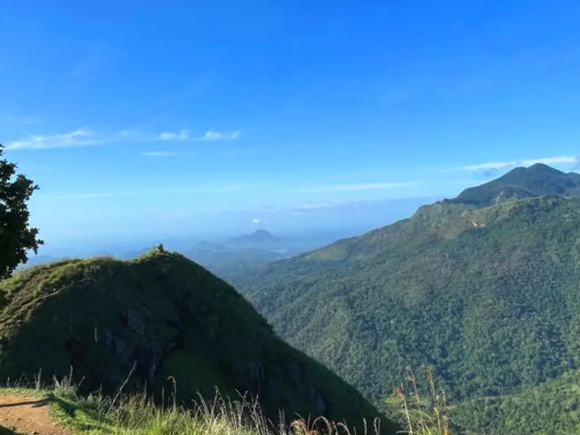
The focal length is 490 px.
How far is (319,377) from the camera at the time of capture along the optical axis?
51.3 meters

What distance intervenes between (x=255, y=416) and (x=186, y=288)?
40078 mm

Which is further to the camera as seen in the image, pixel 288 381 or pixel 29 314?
pixel 288 381

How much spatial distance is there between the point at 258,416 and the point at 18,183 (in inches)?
404

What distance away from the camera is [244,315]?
52002mm

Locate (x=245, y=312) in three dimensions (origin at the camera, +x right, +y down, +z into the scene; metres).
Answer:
(-4.97, 10.39, 52.81)

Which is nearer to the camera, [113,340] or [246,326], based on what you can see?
[113,340]

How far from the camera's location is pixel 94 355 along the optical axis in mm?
35974

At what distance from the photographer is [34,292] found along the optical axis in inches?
1504

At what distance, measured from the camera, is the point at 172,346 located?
138 feet

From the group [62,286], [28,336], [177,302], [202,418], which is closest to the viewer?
[202,418]

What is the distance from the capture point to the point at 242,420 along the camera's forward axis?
11.8 metres

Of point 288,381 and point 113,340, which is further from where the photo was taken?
point 288,381

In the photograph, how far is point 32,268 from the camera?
1699 inches

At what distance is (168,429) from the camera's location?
987 cm

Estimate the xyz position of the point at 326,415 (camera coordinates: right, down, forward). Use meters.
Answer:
(3.42, 19.09, 47.05)

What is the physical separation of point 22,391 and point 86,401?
161 inches

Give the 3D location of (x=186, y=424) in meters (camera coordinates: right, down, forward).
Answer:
(-2.16, 4.29, 10.05)

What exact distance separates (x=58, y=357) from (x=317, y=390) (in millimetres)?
25687

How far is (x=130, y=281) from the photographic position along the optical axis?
4527 centimetres

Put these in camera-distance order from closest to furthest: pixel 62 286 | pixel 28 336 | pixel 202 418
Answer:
1. pixel 202 418
2. pixel 28 336
3. pixel 62 286

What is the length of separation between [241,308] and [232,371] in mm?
10569

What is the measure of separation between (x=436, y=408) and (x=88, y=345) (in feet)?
118
